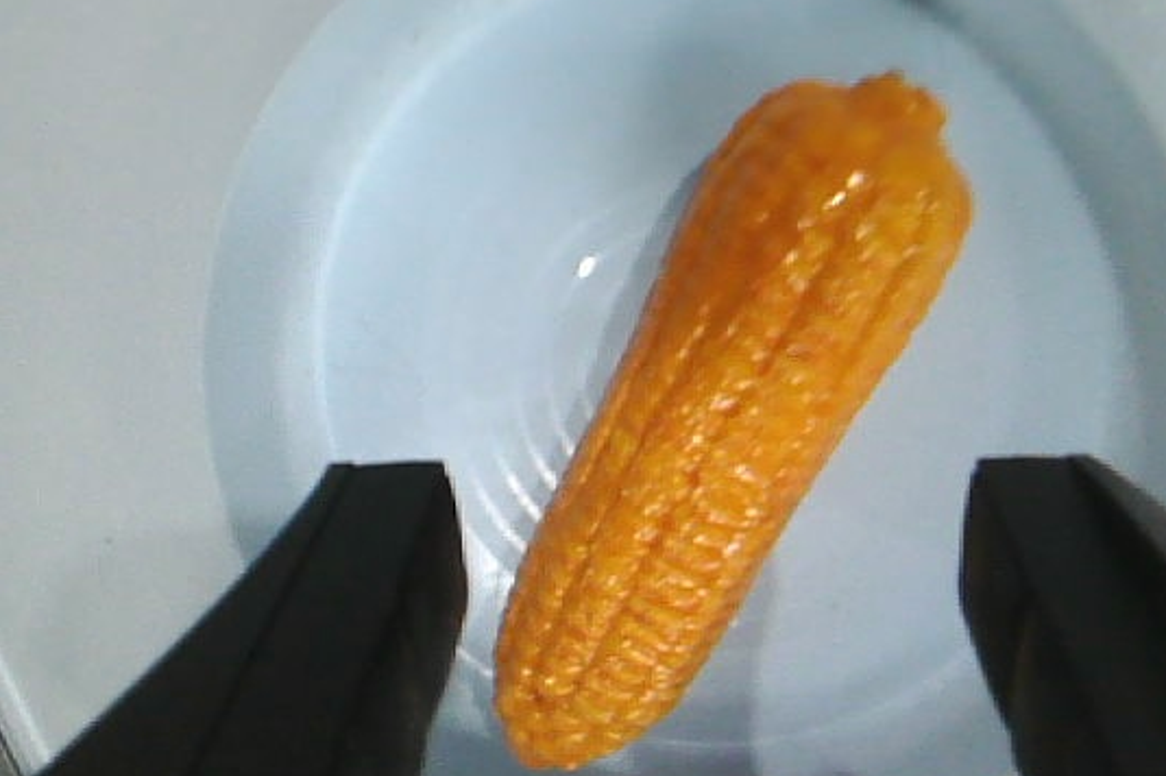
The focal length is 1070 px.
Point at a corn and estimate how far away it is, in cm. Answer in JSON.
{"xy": [827, 219], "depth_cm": 15.8}
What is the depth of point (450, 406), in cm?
21.4
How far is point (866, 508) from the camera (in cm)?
20.4
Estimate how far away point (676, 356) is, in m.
0.174
